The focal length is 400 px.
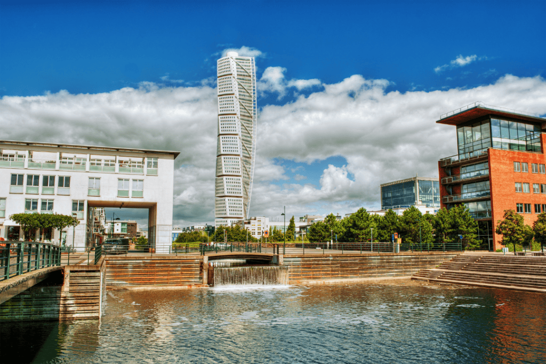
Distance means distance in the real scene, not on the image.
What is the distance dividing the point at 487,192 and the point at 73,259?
2187 inches

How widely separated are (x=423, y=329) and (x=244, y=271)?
1996cm

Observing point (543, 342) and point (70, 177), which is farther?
point (70, 177)

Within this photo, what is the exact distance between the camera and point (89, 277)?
20.3 meters

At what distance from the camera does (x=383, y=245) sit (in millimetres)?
55406

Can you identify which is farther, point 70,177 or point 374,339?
point 70,177

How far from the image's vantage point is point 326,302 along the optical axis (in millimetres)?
28125

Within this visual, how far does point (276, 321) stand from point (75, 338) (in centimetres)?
1007

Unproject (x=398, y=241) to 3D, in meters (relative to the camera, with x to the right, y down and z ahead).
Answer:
(16.85, 7.98, 53.47)

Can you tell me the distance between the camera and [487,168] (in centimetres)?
5966

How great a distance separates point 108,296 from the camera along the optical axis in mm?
28828

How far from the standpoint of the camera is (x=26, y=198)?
46.8 metres

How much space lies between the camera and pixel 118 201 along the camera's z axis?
49.5 meters

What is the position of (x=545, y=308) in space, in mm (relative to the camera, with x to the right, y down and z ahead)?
(17347, 8038, 25234)

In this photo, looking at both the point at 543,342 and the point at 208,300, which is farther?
the point at 208,300

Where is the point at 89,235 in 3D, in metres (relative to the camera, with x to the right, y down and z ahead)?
(-26.56, 7.81, 57.53)

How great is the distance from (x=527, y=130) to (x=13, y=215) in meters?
73.7

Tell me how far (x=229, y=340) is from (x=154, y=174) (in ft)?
117

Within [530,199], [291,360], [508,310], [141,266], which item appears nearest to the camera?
[291,360]

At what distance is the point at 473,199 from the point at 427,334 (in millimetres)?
48237

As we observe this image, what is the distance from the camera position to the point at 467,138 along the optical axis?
218 ft

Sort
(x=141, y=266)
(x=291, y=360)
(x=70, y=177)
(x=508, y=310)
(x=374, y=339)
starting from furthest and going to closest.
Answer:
(x=70, y=177) > (x=141, y=266) > (x=508, y=310) > (x=374, y=339) > (x=291, y=360)

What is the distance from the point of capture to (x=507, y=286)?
34.0 metres
